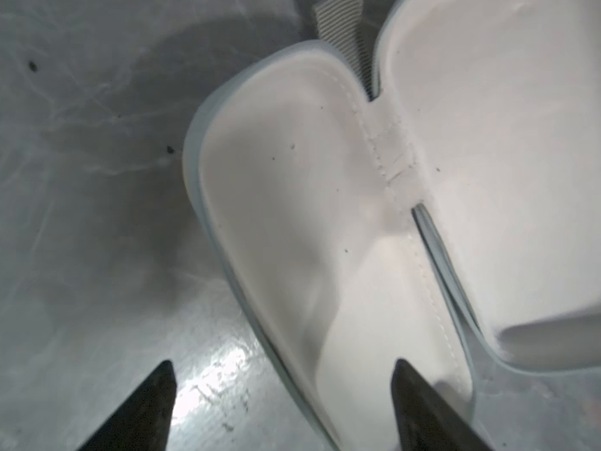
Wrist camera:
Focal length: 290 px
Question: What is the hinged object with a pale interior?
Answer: An open case

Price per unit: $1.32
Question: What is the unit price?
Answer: $1.32

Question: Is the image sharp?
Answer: No, it's somewhat soft and blurry.

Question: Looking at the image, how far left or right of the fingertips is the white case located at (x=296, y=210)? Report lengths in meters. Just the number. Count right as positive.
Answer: 0.007

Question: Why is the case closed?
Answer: The case isn't closed; it's lying open.

